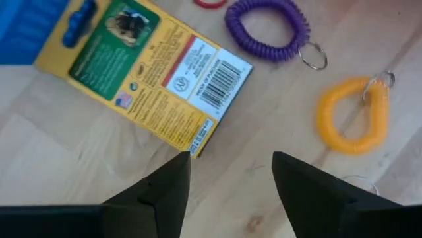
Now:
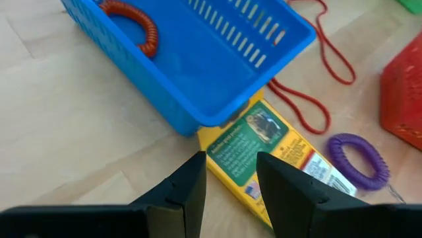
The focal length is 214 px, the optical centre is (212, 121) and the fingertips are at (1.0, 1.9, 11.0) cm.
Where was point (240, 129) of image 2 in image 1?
[100, 40]
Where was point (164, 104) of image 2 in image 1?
out of view
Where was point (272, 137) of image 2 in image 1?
[140, 36]
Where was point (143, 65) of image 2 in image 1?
out of view
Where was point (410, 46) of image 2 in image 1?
out of view
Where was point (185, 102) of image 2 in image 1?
out of view
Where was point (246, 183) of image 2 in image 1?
[115, 95]
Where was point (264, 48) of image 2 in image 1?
out of view
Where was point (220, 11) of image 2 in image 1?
out of view
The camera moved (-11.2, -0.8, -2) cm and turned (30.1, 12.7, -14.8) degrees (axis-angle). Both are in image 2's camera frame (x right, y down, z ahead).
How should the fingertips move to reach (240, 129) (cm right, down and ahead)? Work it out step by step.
In image 1: (100, 40)
Lens distortion: small
Corrected for the turn = (100, 40) rotated by (-30.1, -12.7, 14.8) degrees = (57, 119)
Disparity in x = 57 - 240 = -183 px
Pixels from centre = 57 - 212 = -155 px
Depth = (focal length × move right - pixels from centre × move ahead) / disparity = (214 × (-11.2) - (-155) × (-2)) / (-183) = (-2396.8 - 310) / (-183) = -2706.8 / (-183) = 14.8 cm
Right of the camera = (x - centre x) × depth / focal length = (240 - 212) × 14.8 / 214 = 1.9 cm
Down from the camera = (y - centre y) × depth / focal length = (129 - 121) × 14.8 / 214 = 0.6 cm
Offset = (right, down, depth) - fingertips = (1.9, 0.6, 14.8) - (1.0, 1.9, 11.0) = (0.9, -1.3, 3.8) cm
Between the fingers? no
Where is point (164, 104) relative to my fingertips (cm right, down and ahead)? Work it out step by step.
In image 1: out of view, so can't triangulate
Depth ≈ 11.9 cm
Right of the camera = (x - centre x) × depth / focal length = (164 - 212) × 11.9 / 214 = -2.7 cm
Down from the camera = (y - centre y) × depth / focal length = (104 - 121) × 11.9 / 214 = -0.9 cm
Offset = (right, down, depth) - fingertips = (-2.7, -0.9, 11.9) - (1.0, 1.9, 11.0) = (-3.7, -2.8, 0.9) cm
Between the fingers? no
